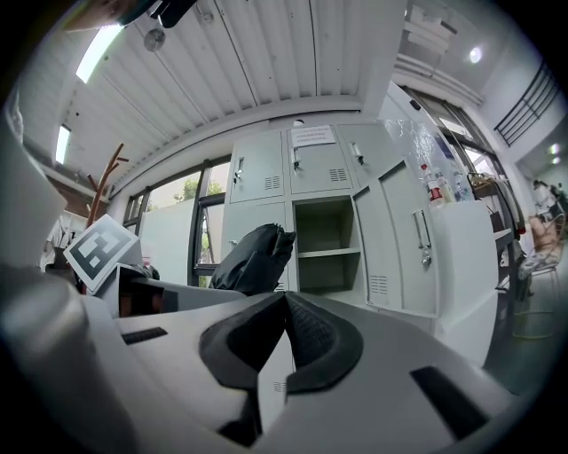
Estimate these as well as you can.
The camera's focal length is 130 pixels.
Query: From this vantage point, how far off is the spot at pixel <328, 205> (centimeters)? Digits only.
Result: 66.4
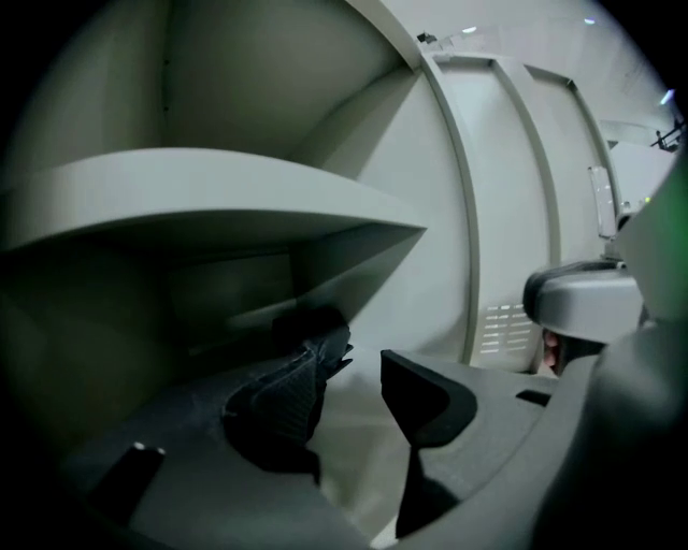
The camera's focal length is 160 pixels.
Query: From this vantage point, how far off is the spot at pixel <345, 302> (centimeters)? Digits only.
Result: 30.2
